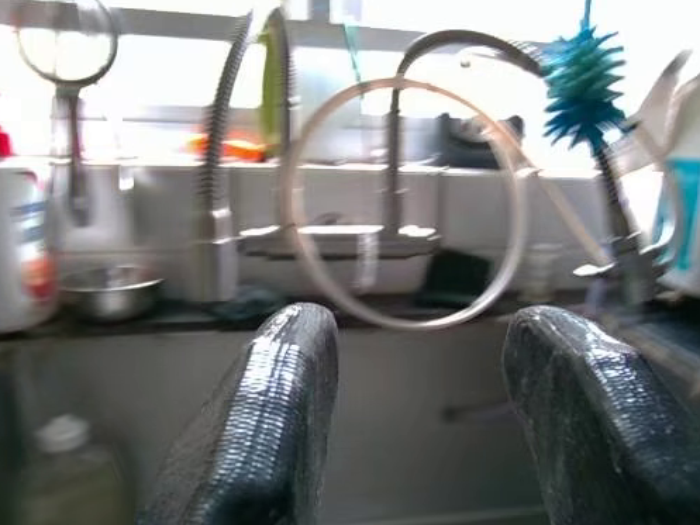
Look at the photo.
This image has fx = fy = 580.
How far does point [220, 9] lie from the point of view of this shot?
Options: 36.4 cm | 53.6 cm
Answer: 53.6 cm
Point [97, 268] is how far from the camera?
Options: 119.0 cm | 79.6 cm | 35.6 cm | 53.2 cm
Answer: 53.2 cm
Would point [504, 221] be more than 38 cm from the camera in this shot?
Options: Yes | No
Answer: Yes
